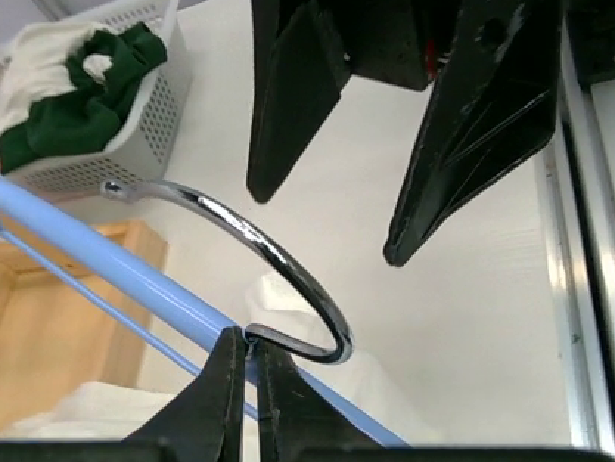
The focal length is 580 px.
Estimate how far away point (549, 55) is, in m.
0.182
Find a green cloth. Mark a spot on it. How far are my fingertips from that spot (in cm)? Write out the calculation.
Where the fingertips would meet: pixel (257, 347), depth ≈ 14.9 cm
Green cloth: pixel (74, 123), depth ≈ 58.4 cm
Ahead = object depth − fingertip depth = 58.4 − 14.9 = 43.5 cm
Right of the fingertips ≈ -19.2 cm
Down from the fingertips ≈ -17.1 cm
Straight-line distance = √(ahead² + right² + down²) = √(43.5² + (-19.2)² + (-17.1)²) = 50.5 cm
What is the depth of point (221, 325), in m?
0.158
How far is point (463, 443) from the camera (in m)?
0.404
